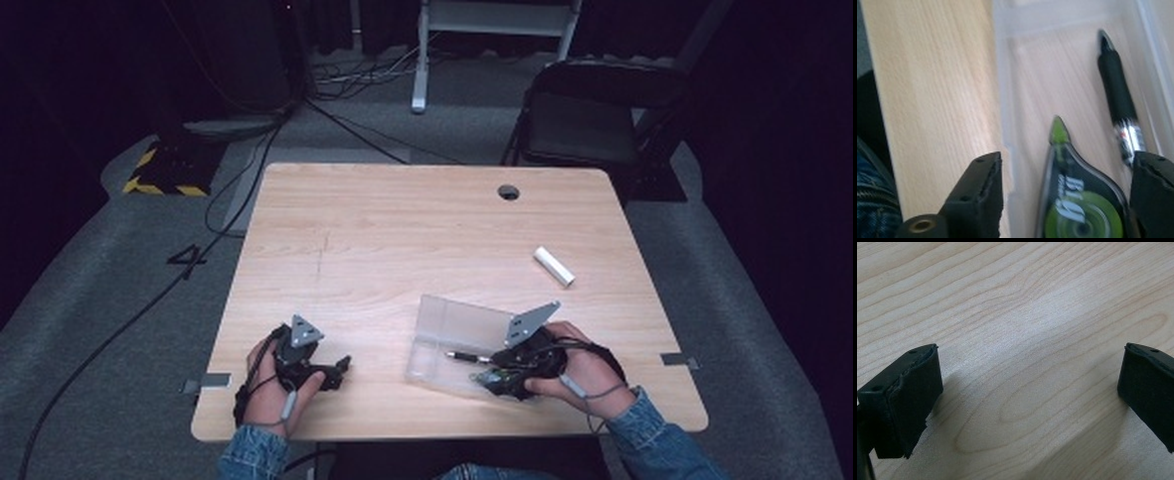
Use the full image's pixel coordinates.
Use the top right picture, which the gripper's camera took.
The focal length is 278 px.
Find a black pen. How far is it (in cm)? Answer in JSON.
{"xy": [1118, 89], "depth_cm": 13.2}
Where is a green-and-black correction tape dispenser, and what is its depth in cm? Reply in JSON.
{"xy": [1082, 223], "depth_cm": 9.0}
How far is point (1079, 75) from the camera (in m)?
0.149
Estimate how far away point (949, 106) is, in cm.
15.4
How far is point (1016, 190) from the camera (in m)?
0.136
